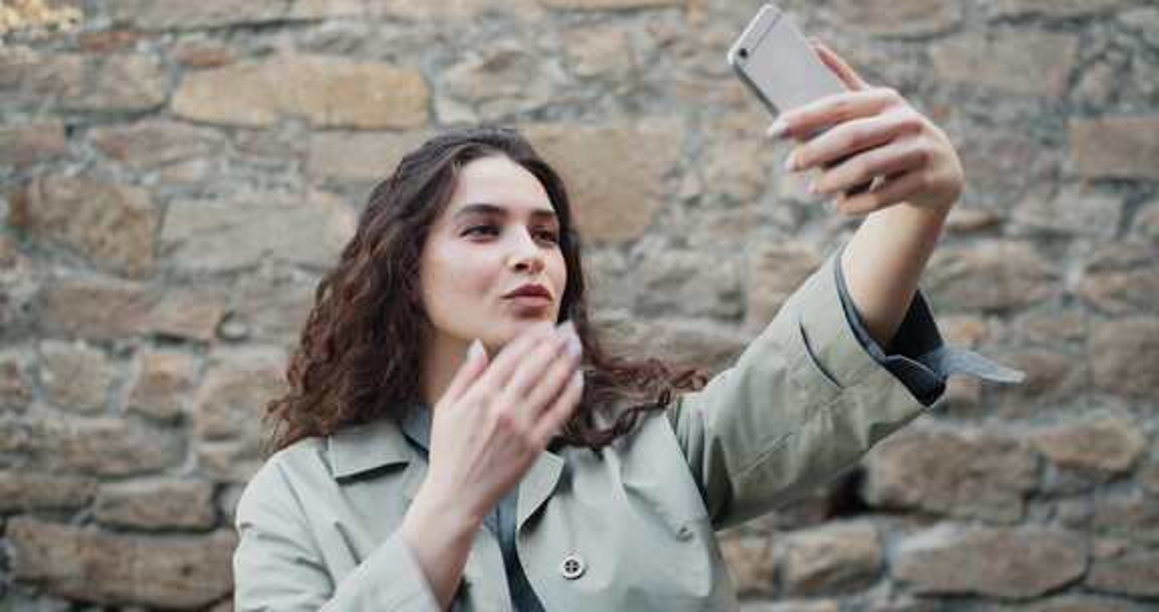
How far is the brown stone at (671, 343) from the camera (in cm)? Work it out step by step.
Endpoints: (594, 325), (740, 352)
Actual span ≈ 33.5 cm
Apparent span = √((740 - 594)² + (352 - 325)²) = 148 px
Focal length ≈ 1210 px
Depth = focal length · actual span / apparent span = 1210 · 33.5 / 148 = 273.9 cm
